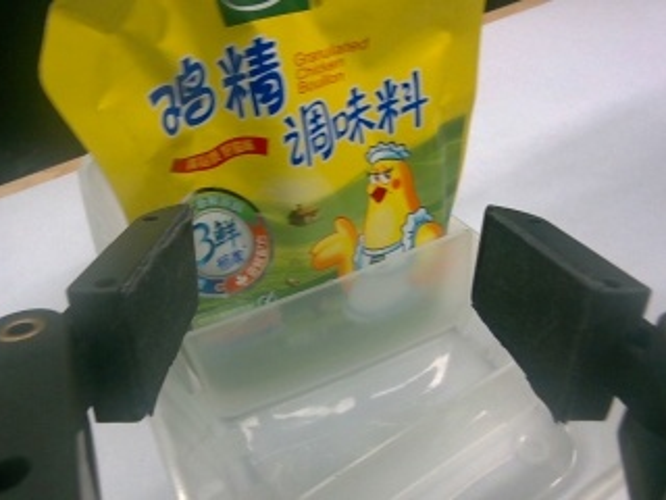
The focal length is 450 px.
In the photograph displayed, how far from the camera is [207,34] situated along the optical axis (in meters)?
0.13

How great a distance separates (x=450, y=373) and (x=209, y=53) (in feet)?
0.56

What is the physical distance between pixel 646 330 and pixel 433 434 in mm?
136

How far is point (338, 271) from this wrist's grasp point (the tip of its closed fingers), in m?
0.07

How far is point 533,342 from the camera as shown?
0.09 m

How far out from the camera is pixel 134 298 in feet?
0.24

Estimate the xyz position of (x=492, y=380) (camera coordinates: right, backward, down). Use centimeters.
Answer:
(7.2, -20.8, 5.9)

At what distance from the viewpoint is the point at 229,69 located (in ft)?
0.44

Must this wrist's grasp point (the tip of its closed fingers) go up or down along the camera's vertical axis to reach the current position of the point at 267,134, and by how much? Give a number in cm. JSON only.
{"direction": "up", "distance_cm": 3.3}

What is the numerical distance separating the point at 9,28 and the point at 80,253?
148.1 cm

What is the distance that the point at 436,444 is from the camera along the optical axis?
19.2cm

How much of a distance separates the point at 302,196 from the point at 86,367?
0.326ft

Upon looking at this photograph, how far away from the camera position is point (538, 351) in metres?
0.09

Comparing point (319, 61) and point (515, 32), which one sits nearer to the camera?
point (319, 61)

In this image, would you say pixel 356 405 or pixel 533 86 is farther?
pixel 533 86

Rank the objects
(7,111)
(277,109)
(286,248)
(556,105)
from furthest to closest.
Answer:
(7,111) > (556,105) > (286,248) > (277,109)

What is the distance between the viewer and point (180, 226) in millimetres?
95

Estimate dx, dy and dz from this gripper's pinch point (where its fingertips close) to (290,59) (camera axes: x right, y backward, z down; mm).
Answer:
(-12, -32, -55)

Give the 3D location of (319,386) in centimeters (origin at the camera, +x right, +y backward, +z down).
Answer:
(-0.7, -21.6, 6.5)

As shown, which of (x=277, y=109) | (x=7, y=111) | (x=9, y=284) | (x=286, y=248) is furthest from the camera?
(x=7, y=111)

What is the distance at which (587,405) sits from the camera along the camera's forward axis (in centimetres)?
8.3

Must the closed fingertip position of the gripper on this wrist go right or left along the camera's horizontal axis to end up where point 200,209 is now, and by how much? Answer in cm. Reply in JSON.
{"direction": "left", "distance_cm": 4.5}

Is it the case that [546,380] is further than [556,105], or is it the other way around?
[556,105]

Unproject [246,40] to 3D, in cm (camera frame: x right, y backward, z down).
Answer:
(-2.6, -13.3, -6.2)

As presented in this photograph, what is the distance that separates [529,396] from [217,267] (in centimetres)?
14.7

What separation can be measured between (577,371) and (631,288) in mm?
17

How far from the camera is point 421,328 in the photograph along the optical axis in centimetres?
22.6
